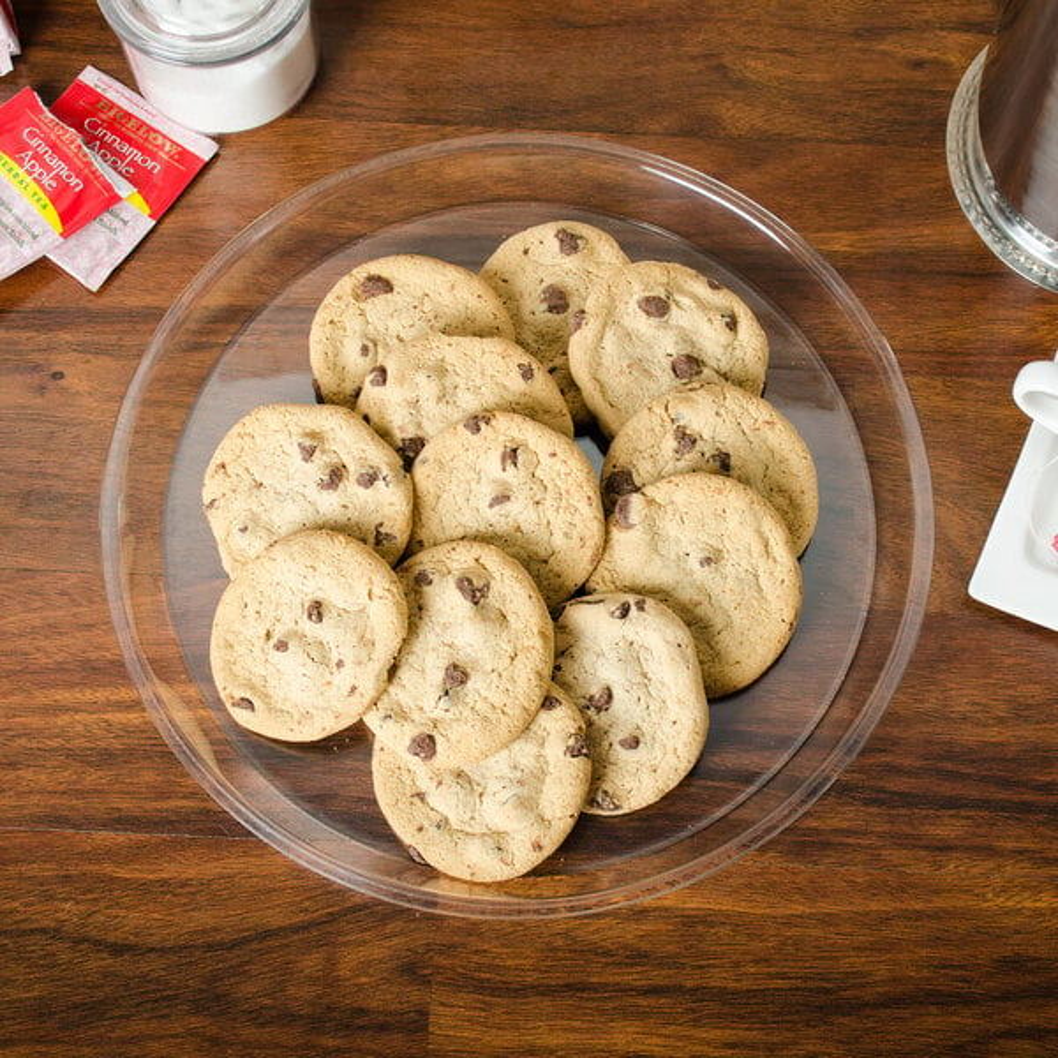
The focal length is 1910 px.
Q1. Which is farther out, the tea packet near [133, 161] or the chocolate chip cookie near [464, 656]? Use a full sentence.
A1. Comparing the chocolate chip cookie near [464, 656] and the tea packet near [133, 161], the more distant object is the tea packet.

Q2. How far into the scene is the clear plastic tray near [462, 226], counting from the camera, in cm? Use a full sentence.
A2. Seen from the camera, the clear plastic tray near [462, 226] lies at a depth of 77.5 cm.

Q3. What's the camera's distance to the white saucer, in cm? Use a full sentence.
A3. The depth at the white saucer is 73.1 cm.

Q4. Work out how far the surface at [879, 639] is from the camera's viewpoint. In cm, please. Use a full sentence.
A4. The surface at [879, 639] appears at a camera distance of 72.2 cm.

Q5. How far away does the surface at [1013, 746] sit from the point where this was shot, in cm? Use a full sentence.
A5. The picture puts the surface at [1013, 746] at a depth of 72.1 cm.

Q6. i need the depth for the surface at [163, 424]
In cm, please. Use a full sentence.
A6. Measured from the camera, the surface at [163, 424] is 74.9 cm away.

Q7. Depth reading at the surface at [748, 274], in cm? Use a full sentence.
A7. The depth at the surface at [748, 274] is 77.0 cm.

